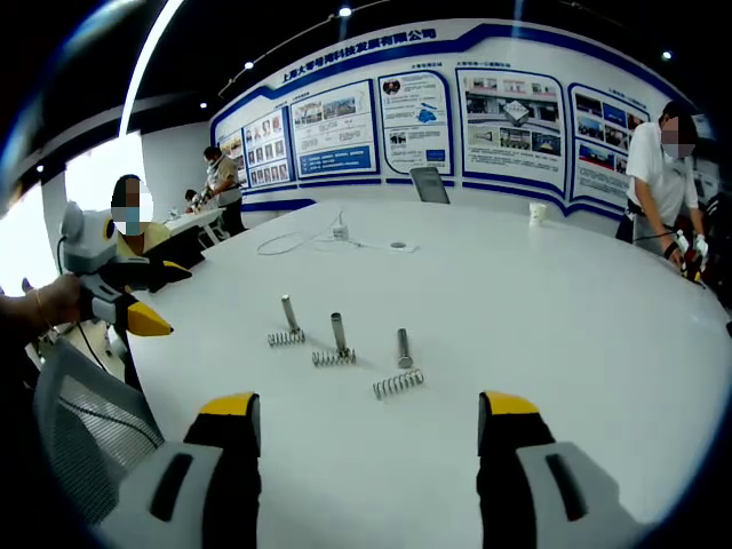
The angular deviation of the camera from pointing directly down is 63 deg.
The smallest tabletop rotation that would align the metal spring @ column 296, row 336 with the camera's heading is 89 deg.
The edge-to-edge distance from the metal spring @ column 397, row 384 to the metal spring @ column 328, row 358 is 4.8 centimetres.
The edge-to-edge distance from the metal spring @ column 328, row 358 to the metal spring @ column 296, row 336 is 4.2 centimetres.
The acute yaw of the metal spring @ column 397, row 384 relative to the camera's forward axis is 75 deg.
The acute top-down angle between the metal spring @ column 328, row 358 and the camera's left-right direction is 6 deg.
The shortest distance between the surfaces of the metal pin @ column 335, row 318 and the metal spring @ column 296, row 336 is 5.8 centimetres.
